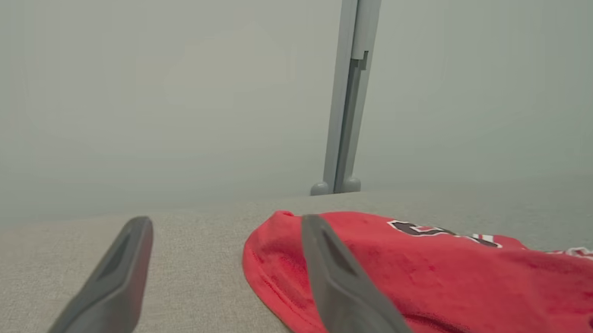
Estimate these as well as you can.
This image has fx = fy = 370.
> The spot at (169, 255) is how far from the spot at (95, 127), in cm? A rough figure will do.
A string stretched from the spot at (95, 127) to the spot at (169, 255) would measure 39cm.
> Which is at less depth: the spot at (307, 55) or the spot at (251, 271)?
Between the spot at (307, 55) and the spot at (251, 271), the one more in the foreground is the spot at (251, 271).
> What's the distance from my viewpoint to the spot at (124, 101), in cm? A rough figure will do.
Measured from the camera, the spot at (124, 101) is 62cm away.
